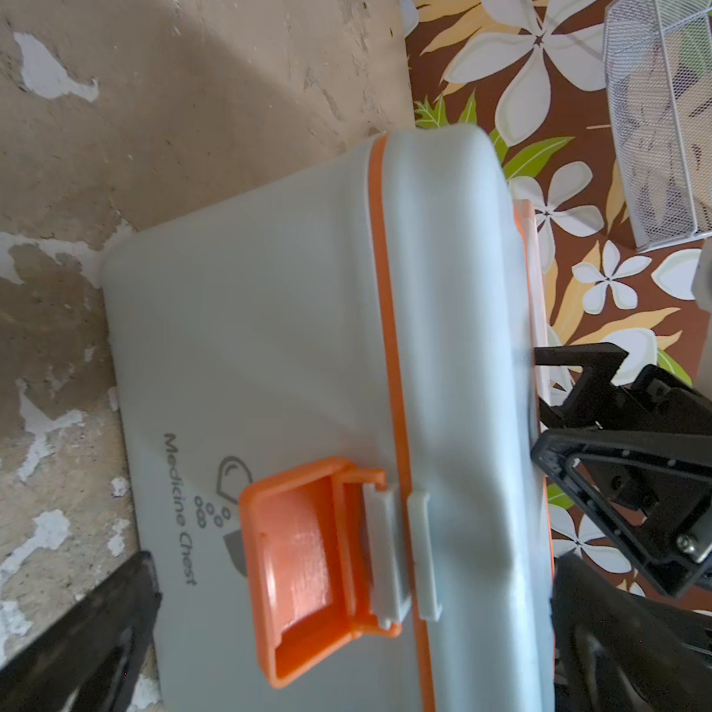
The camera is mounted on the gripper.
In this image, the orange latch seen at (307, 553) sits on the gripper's left.
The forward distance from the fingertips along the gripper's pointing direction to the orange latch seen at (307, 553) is 0.9 cm.
